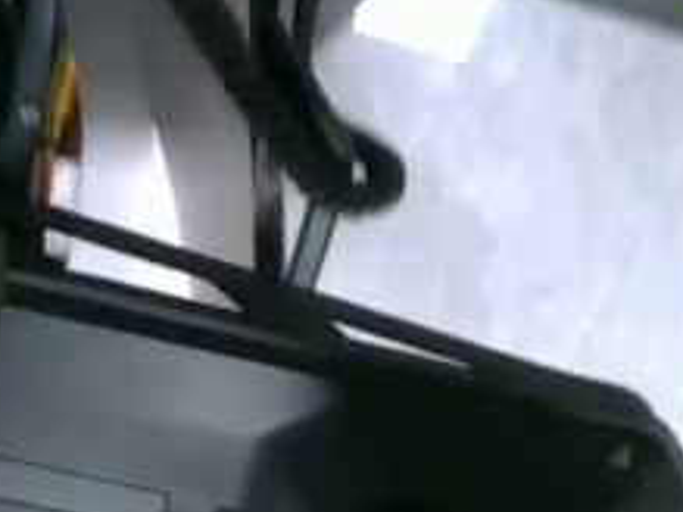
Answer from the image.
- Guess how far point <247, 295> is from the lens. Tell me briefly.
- It's roughly 0.32 metres from the lens.
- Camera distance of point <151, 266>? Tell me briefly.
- Depth: 0.33 metres.
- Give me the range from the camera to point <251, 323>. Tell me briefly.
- It's 0.31 metres away.
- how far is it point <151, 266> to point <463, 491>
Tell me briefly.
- Close to 0.12 metres.
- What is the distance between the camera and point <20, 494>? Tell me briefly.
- I'd say 0.33 metres.
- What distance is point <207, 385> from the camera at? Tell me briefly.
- It's roughly 0.30 metres from the lens.
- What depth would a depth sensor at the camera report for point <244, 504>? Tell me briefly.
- It's about 0.33 metres away.
